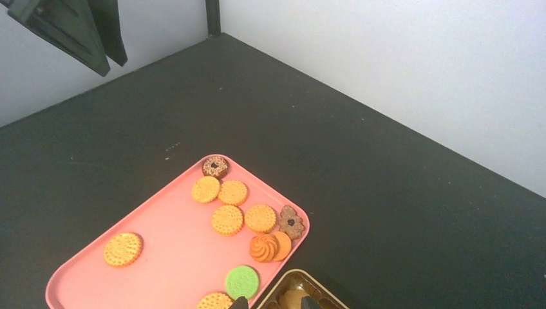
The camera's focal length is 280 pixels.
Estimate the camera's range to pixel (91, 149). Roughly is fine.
~50 centimetres
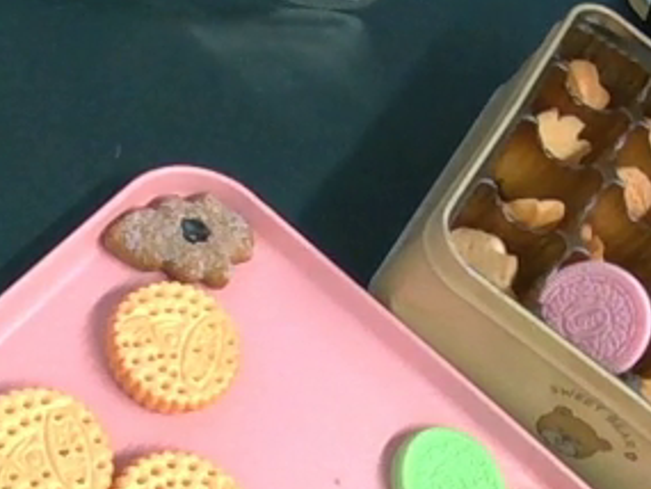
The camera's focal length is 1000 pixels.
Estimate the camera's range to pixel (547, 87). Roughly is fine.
~45 centimetres
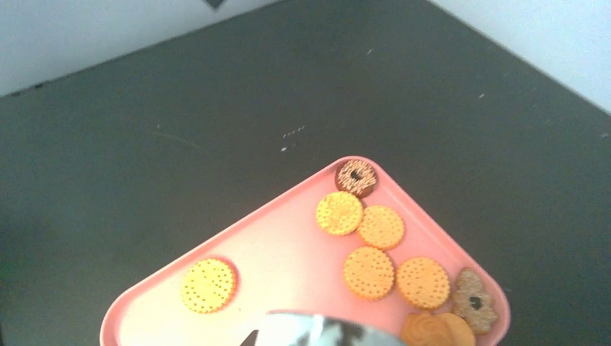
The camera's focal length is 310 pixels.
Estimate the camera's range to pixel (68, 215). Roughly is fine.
~33 centimetres
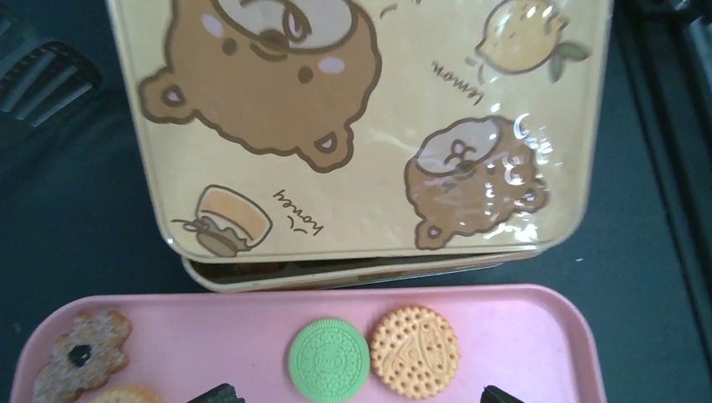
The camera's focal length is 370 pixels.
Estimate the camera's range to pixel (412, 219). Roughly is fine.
~16 centimetres
